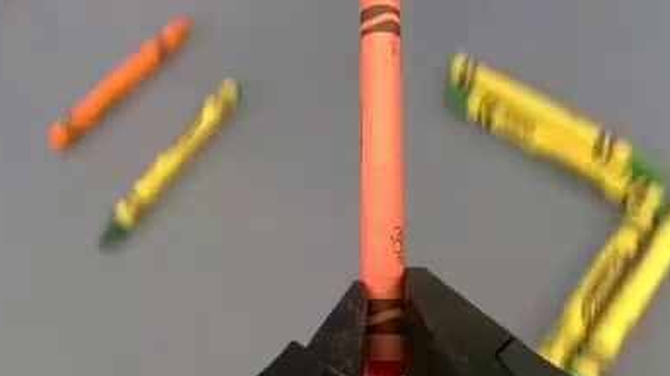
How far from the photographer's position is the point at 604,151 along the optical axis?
0.670 ft

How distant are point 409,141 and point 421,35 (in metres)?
0.058

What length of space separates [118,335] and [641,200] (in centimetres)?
19.6

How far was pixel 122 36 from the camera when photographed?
291 millimetres

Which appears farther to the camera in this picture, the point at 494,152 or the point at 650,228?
the point at 494,152

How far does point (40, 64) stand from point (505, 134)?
24.2 cm

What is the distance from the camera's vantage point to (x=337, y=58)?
0.842 feet

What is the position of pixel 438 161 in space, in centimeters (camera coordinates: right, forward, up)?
(4.1, 22.2, 1.0)

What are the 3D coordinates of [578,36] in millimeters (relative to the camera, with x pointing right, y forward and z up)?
(103, 240, 64)

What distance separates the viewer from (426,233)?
0.208 meters

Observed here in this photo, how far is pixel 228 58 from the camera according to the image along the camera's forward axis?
26.9 cm

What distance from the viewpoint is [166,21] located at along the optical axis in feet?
0.955

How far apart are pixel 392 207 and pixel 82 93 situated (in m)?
0.226

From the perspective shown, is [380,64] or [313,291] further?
[313,291]

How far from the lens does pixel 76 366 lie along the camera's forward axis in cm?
20.4

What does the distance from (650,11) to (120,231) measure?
243 millimetres

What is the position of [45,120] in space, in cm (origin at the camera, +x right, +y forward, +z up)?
(-14.6, 27.1, 3.4)

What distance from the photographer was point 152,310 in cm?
21.0

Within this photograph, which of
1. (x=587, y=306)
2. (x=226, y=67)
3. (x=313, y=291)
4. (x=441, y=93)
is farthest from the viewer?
(x=226, y=67)

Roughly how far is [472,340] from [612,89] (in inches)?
7.31

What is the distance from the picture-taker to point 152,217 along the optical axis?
0.231 metres

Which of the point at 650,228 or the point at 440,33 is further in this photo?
the point at 440,33

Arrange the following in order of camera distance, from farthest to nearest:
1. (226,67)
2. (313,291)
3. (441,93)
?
(226,67) > (441,93) > (313,291)
